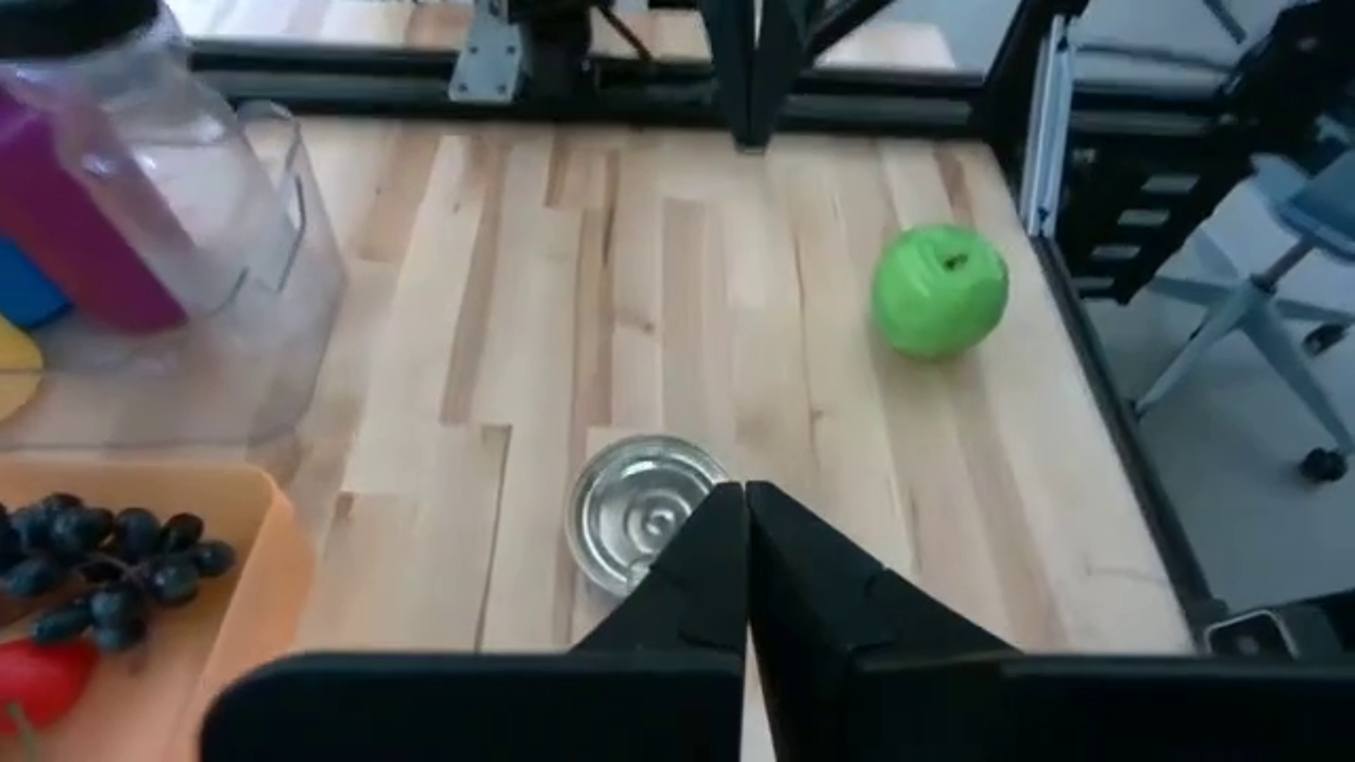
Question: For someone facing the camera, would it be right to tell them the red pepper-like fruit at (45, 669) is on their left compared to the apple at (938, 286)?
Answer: no

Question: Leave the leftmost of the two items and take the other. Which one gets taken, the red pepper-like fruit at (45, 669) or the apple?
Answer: the apple

